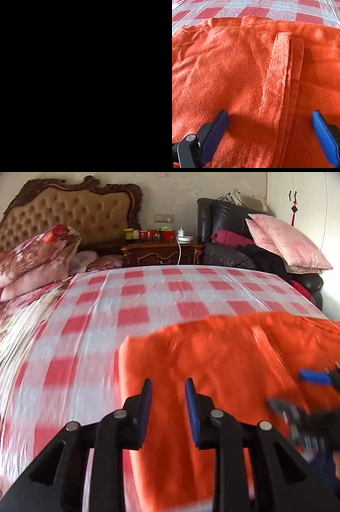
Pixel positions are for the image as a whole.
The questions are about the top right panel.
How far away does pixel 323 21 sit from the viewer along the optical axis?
21.7 cm

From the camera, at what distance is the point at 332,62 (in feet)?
0.453

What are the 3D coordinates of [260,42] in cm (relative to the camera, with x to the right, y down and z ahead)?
(0.5, -5.5, 16.7)

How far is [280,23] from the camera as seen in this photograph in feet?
0.572

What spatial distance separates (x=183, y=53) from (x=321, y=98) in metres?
0.208

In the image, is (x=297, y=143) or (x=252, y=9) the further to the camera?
(x=252, y=9)

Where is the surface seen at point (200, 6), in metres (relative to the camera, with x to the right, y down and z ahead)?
(-0.168, -0.218, 0.301)

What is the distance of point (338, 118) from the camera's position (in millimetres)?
108

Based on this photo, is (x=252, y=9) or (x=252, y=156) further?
(x=252, y=9)

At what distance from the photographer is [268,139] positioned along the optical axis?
107mm

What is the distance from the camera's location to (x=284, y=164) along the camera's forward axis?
96mm

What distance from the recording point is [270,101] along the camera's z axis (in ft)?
0.415

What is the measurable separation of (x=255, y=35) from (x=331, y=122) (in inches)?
5.72

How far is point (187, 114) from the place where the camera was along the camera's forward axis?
0.128 metres

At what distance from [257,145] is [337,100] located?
0.093 metres

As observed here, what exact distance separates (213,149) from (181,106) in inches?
3.11

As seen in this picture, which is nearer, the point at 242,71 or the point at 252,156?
the point at 252,156
